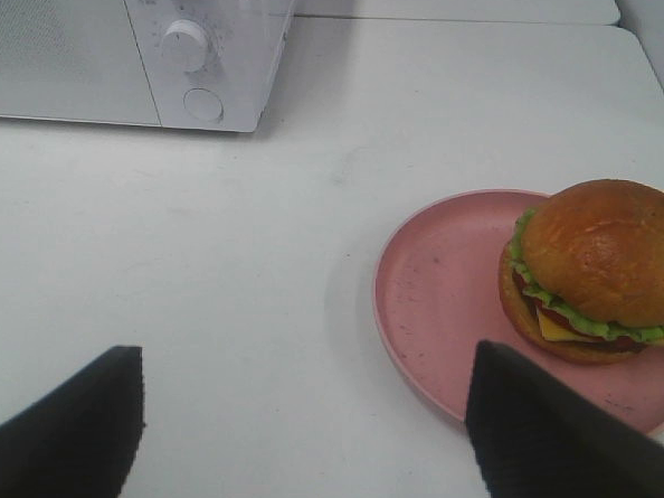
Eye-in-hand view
How far left or right of the fingertips is the burger seen at <591, 273>? Report lengths in cm. Use a full sentence. Compared with the fingertips, the burger seen at <591, 273> sits off to the side by 16.5 cm to the right.
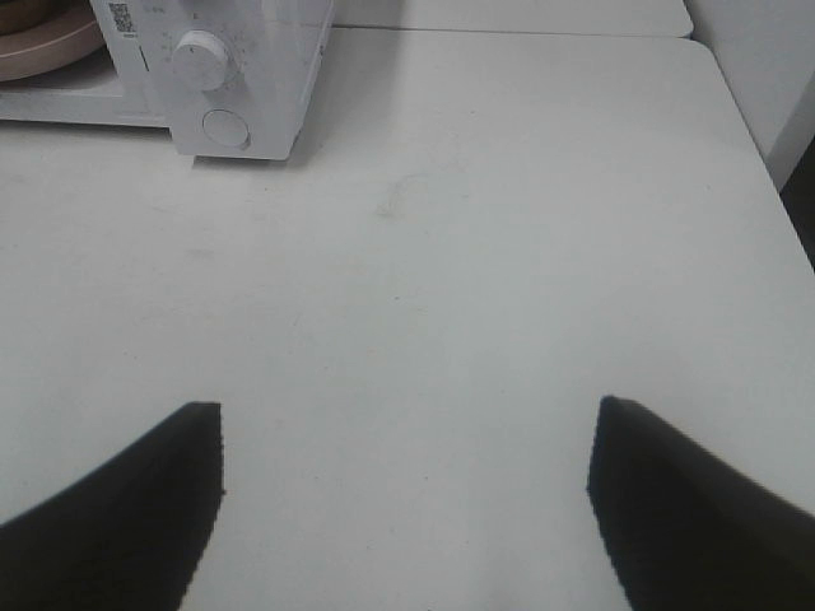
How far left or right of the fingertips is the microwave seen at <243, 77>? Report lengths in cm. Use a full sentence. Compared with the fingertips, the microwave seen at <243, 77> sits off to the side by 11.0 cm to the left.
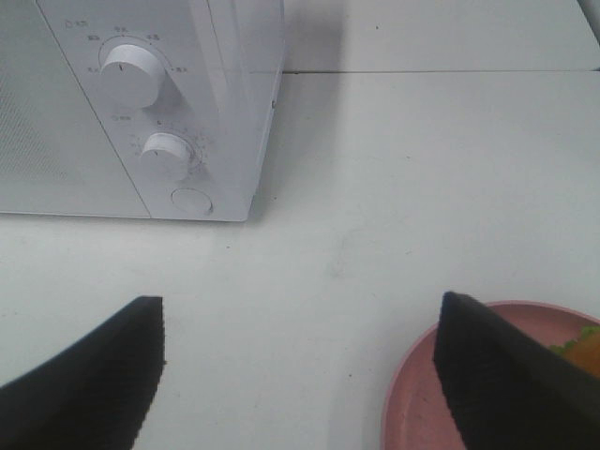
How far left or right of the fingertips is the burger seen at <587, 352>? Report lengths in cm. Use a full sentence. Compared with the fingertips, the burger seen at <587, 352> sits off to the side by 16.5 cm to the right.
